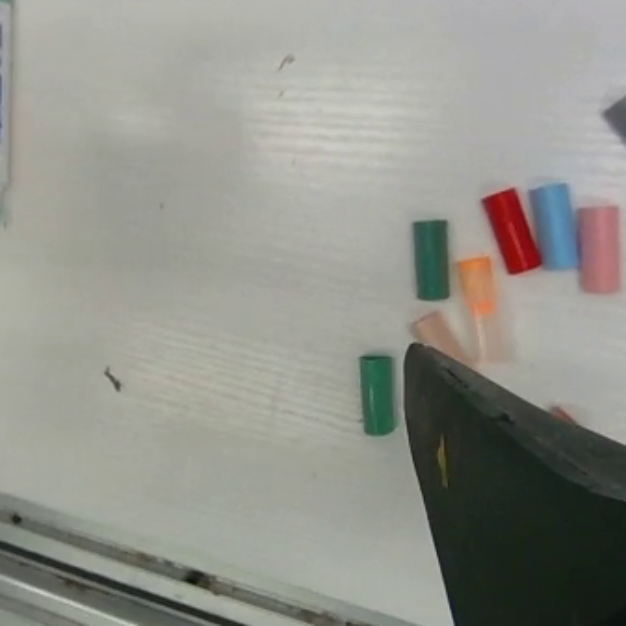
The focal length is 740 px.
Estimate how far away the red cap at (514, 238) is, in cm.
26.7
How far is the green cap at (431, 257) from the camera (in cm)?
28.1
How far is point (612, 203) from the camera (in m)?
0.255
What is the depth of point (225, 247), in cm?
30.9
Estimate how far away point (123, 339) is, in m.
0.330
